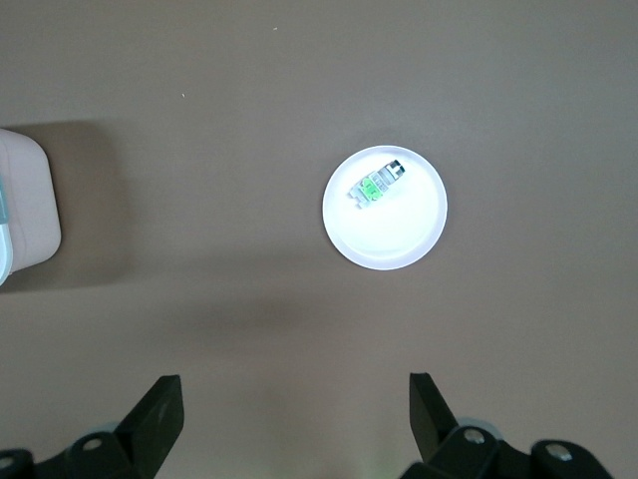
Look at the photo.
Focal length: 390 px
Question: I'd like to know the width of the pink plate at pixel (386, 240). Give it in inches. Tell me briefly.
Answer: Width-wise, the pink plate at pixel (386, 240) comes in at 7.3 in.

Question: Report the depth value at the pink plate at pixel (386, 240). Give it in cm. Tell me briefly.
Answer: The distance between the lens and the pink plate at pixel (386, 240) is 59.2 cm.

